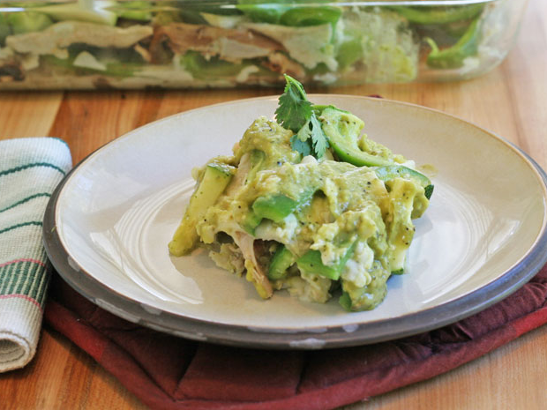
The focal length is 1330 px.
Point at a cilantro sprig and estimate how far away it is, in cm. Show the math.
Position in the image: (301, 120)
Edge pixels: (283, 75), (317, 158)
Size in pixels = √((317 - 283)² + (158 - 75)²) = 90 px
Actual size ≈ 3.8 cm
Depth = focal length × actual size / size in pixels = 1330 × 3.8 / 90 = 56.2 cm
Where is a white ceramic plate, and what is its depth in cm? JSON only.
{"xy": [224, 307], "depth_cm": 53.8}
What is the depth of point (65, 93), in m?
0.784
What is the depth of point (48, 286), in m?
0.575
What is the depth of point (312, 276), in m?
0.524
